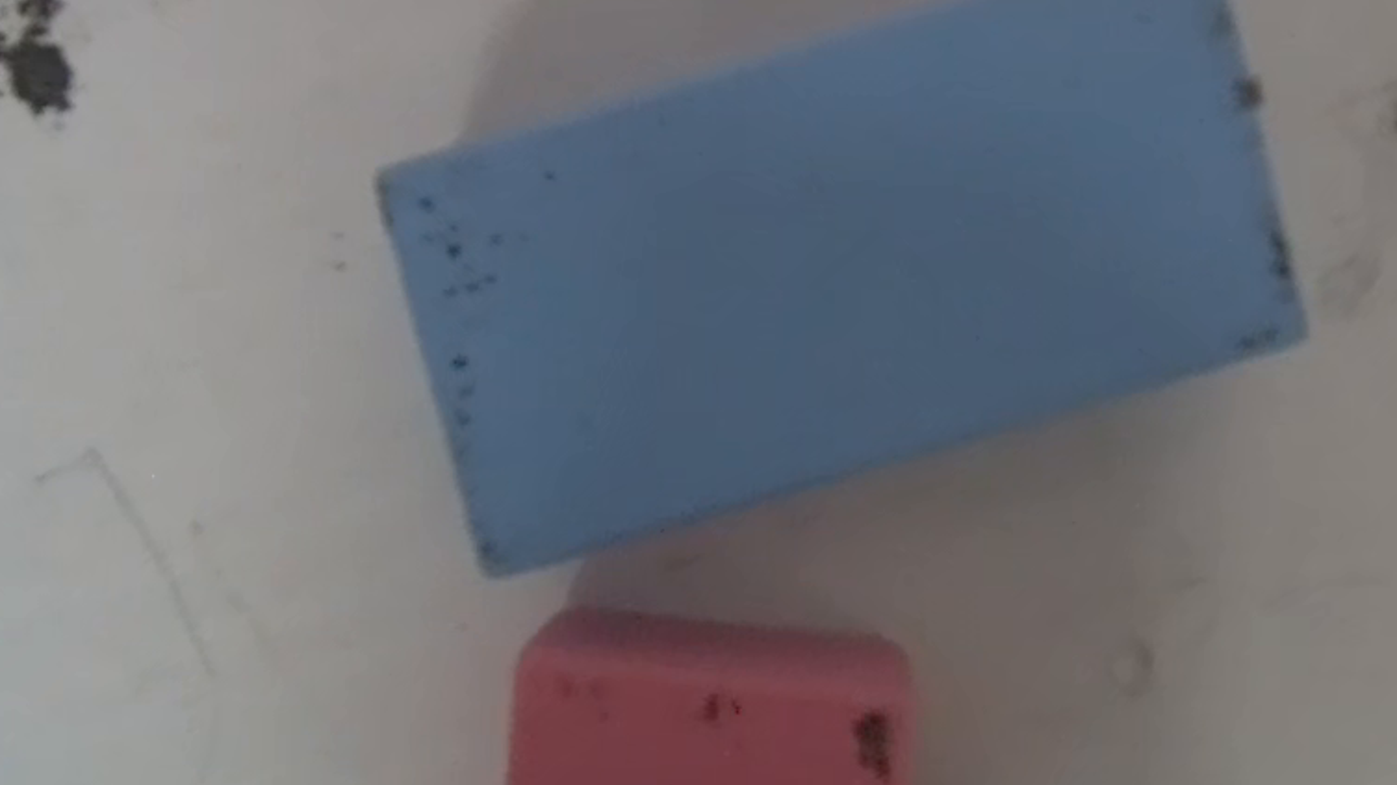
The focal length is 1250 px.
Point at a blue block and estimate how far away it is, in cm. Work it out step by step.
Pixel: (915, 234)
Edge pixels: (429, 378), (1259, 130)
Size in pixels = √((1259 - 429)² + (378 - 130)²) = 866 px
Actual size ≈ 6.0 cm
Distance = focal length × actual size / size in pixels = 1250 × 6.0 / 866 = 8.7 cm
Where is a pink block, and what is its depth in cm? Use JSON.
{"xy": [705, 745], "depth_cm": 8.5}
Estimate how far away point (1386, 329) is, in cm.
10.1
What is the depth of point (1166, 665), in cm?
10.3
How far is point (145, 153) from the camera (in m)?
0.10
